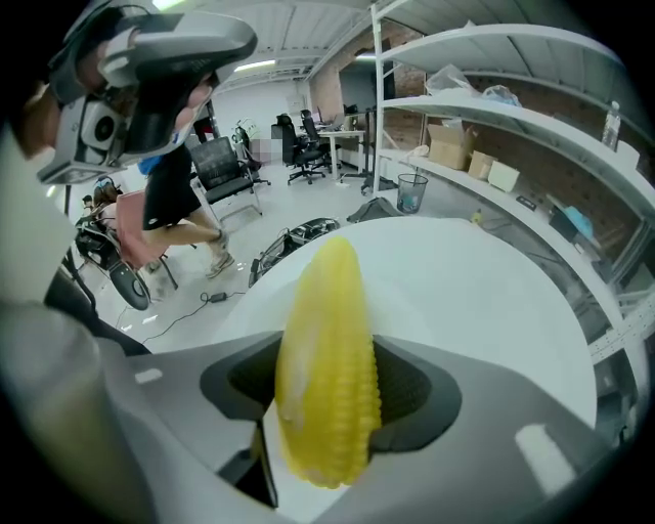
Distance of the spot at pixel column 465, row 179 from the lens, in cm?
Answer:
60.7
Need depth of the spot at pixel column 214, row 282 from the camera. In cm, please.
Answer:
101.5
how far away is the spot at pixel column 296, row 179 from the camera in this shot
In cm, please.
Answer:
243.9
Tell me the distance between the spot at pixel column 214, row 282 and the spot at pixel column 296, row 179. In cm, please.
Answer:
213.1
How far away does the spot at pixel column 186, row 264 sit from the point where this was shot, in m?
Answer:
1.183
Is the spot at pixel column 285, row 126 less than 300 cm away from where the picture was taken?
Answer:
yes
